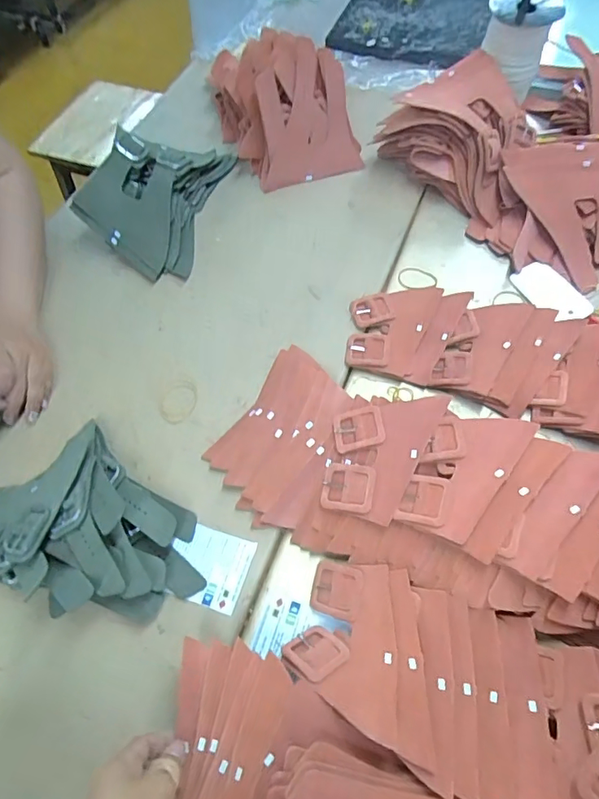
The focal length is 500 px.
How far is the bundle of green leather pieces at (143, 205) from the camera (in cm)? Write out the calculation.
Opposite edges: (207, 152), (152, 282)
Physical size ≈ 20.5 cm
Size in the image = √((207 - 152)² + (282 - 152)²) = 141 px
Distance from the camera = focal length × physical size / size in the image = 500 × 20.5 / 141 = 72.7 cm
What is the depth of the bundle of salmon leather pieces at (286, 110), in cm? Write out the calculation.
Opposite edges: (267, 28), (303, 183)
Physical size ≈ 24.8 cm
Size in the image = √((303 - 267)² + (183 - 28)²) = 159 px
Distance from the camera = focal length × physical size / size in the image = 500 × 24.8 / 159 = 78.0 cm
